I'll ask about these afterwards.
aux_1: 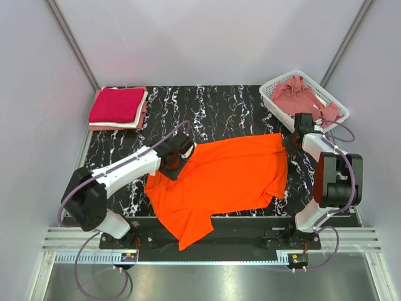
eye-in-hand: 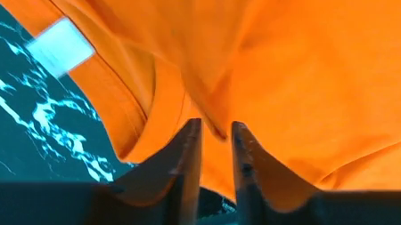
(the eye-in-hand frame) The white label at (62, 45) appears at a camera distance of 205 mm.
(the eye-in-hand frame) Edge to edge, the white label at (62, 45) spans 30 mm.
